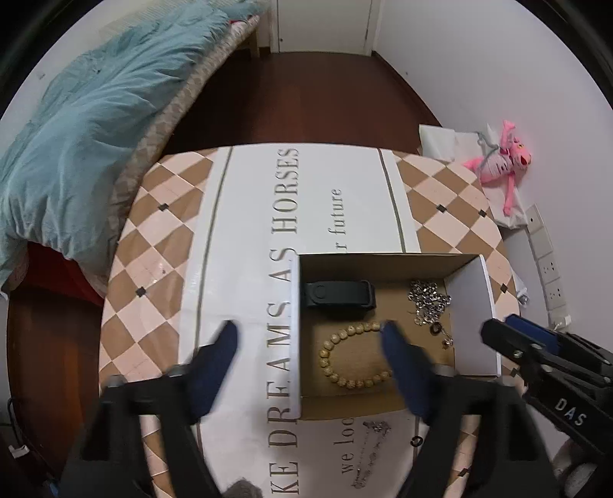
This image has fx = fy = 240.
Q: Who's closer to the camera, point (388, 243) or point (436, 174)?
(A) point (388, 243)
(B) point (436, 174)
A: A
Q: how far point (197, 306) from point (384, 427)
(A) 13.2 cm
(B) 23.2 cm
A: B
Q: which of point (246, 75) and point (308, 449) does the camera see from farther away
(A) point (246, 75)
(B) point (308, 449)
A: A
Q: Can you tell how far point (384, 427) is from the camera?
(A) 38.3 cm
(B) 8.8 cm
(C) 80.0 cm
(D) 18.4 cm
A: D
Q: please estimate depth for point (197, 306)
(A) 11.2 cm
(B) 22.6 cm
(C) 2.7 cm
(D) 5.5 cm
A: B
Q: So how far away from us is point (506, 309) in this picture?
(A) 23.2 cm
(B) 15.8 cm
A: A
Q: How far are point (308, 449) and point (436, 174) from each other?
(A) 18.8 cm
(B) 40.3 cm
(C) 27.5 cm
(D) 59.0 cm
A: B
